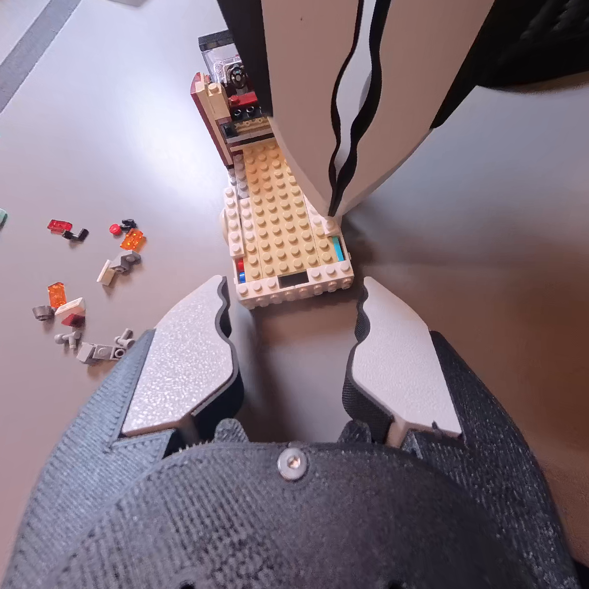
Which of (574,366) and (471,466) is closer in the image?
(471,466)

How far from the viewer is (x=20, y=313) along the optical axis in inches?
6.66

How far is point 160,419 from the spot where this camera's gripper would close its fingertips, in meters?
0.098

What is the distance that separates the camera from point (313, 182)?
0.359ft

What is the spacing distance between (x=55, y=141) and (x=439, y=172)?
320 mm

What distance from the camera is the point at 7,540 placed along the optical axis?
0.127m

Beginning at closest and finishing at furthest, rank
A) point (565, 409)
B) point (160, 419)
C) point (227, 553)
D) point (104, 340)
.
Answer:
1. point (227, 553)
2. point (160, 419)
3. point (565, 409)
4. point (104, 340)

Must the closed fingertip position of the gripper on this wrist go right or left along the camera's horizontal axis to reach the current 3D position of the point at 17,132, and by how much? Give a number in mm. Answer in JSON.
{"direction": "left", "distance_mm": 259}

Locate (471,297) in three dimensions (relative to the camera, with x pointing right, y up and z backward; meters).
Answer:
(0.100, -0.002, -0.139)

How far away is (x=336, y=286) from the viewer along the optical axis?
13.9 cm

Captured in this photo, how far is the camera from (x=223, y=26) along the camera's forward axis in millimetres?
248

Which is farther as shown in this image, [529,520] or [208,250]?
[208,250]

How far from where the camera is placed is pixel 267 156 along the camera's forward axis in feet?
0.529

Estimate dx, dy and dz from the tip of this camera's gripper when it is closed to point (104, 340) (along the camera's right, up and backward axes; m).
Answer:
(-0.120, -0.038, -0.012)

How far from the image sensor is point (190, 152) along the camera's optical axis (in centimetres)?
19.9

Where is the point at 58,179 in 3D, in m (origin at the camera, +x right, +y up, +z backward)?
(-0.196, 0.096, -0.206)

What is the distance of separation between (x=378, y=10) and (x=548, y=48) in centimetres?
19.5

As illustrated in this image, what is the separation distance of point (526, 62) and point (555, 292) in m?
0.165

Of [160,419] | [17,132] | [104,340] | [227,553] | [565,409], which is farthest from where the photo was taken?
[17,132]

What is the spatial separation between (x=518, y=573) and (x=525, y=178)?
0.202 metres

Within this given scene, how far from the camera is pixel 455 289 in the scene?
14.2 centimetres

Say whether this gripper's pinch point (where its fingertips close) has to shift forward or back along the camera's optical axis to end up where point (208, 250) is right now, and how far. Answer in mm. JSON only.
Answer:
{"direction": "forward", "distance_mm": 24}

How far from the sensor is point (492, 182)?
160 mm

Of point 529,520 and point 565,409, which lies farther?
point 565,409

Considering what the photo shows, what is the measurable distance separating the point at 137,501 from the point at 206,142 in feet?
0.747

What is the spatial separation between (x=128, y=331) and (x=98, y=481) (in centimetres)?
12.2

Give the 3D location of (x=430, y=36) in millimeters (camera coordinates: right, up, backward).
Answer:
(38, 73, -70)
